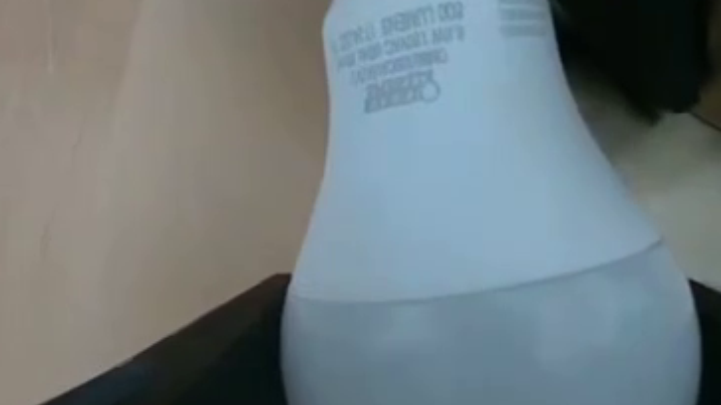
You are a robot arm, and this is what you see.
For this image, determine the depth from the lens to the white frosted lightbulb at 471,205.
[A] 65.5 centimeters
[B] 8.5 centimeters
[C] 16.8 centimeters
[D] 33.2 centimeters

[B] 8.5 centimeters

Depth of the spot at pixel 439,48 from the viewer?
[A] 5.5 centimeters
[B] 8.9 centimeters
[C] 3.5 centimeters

[B] 8.9 centimeters

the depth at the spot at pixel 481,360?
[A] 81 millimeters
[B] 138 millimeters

[A] 81 millimeters

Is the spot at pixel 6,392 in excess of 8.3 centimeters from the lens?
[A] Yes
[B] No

[A] Yes

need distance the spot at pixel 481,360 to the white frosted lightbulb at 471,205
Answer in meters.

0.020 meters.

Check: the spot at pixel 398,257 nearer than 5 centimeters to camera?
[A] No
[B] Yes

[A] No

